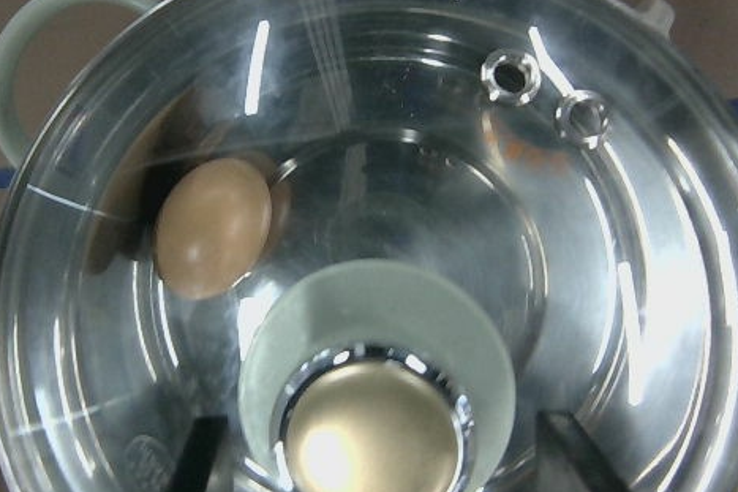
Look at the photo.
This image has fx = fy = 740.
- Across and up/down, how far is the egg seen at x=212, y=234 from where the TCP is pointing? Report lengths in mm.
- 55 millimetres left, 25 millimetres up
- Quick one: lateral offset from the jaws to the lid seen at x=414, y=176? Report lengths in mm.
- 24 millimetres right
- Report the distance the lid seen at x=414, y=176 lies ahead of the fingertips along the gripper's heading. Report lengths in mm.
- about 147 millimetres
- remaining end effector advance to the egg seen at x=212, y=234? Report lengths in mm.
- about 122 millimetres
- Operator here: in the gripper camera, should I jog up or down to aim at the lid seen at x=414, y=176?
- up
